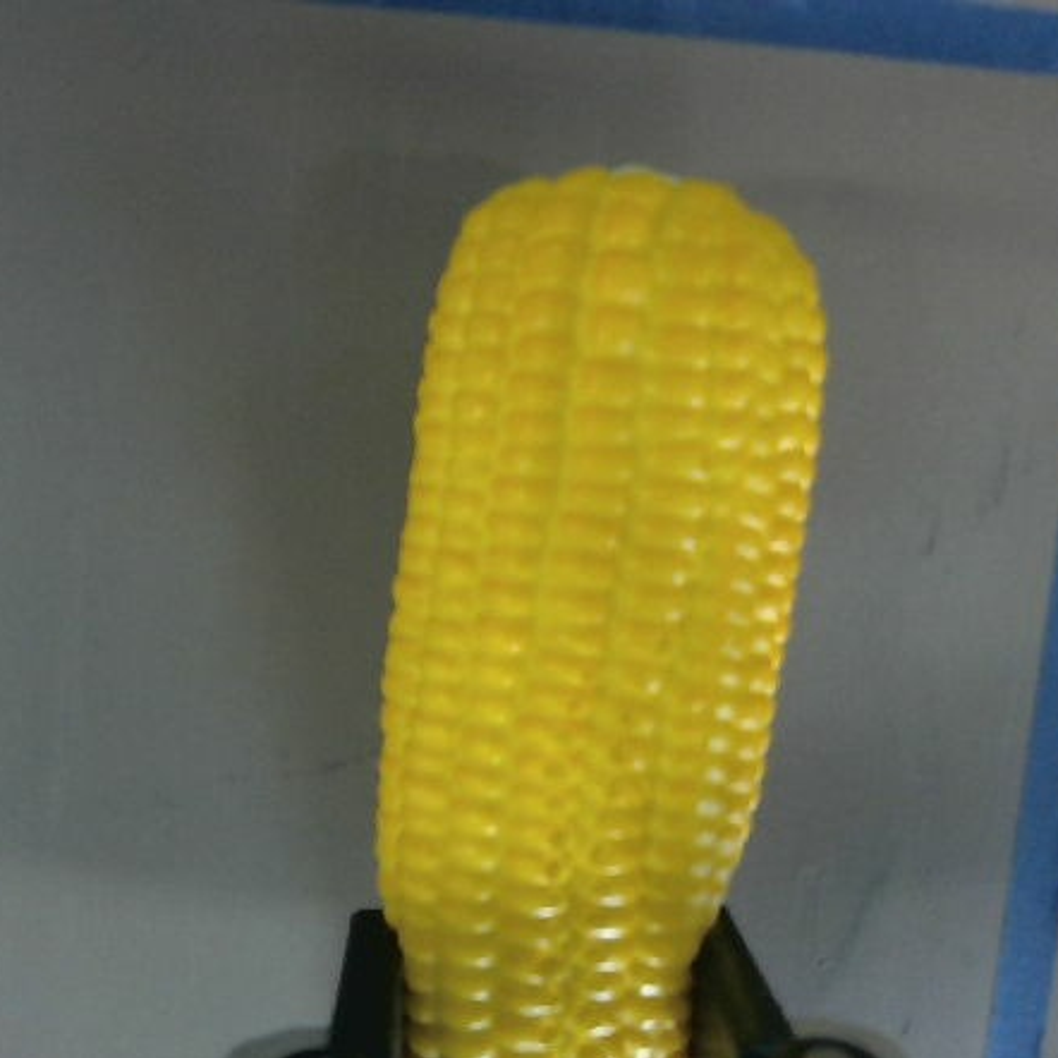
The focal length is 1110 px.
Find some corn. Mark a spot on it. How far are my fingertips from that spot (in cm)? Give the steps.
Where the fingertips would meet: at (534, 975), depth ≈ 16.0 cm
Corn: at (621, 408), depth ≈ 13.0 cm
Ahead = object depth - fingertip depth = 13.0 - 16.0 = -3.0 cm
Right of the fingertips ≈ 0.8 cm
Down from the fingertips ≈ -7.8 cm
Straight-line distance = √(ahead² + right² + down²) = √((-3.0)² + 0.8² + (-7.8)²) = 8.4 cm
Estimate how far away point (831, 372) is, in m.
0.175
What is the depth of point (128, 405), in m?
0.171
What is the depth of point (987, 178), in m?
0.173
